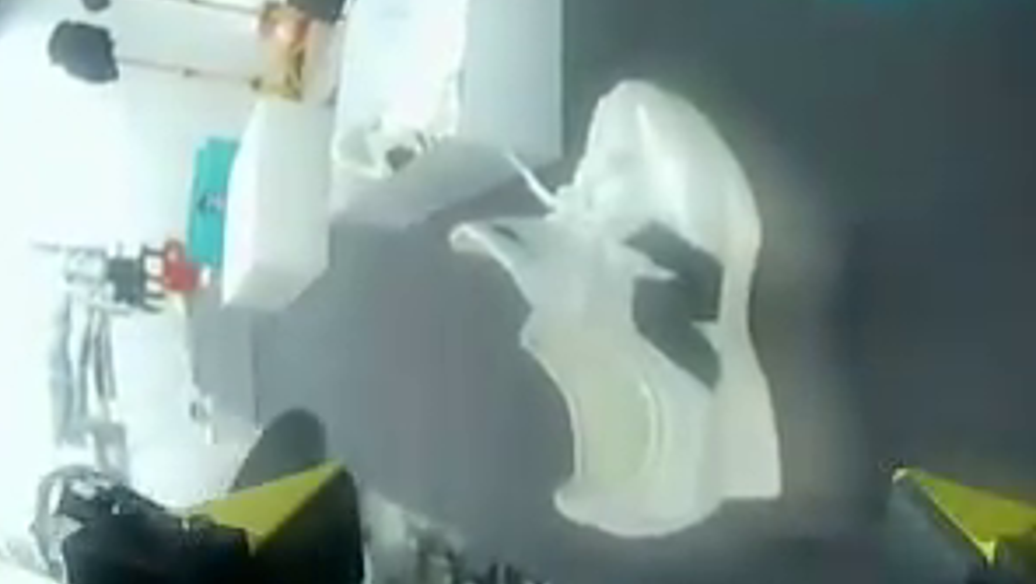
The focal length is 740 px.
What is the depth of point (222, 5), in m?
4.161
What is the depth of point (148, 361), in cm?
341.4
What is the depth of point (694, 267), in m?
0.424
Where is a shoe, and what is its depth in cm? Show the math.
Position in the image: (635, 274)
Edges: (580, 161), (718, 505)
Size in pixels = sqrt((718 - 580)^2 + (505 - 161)^2) = 371 px
Actual size: about 22.4 cm
Distance from the camera = focal length * actual size / size in pixels = 740 * 22.4 / 371 = 44.7 cm
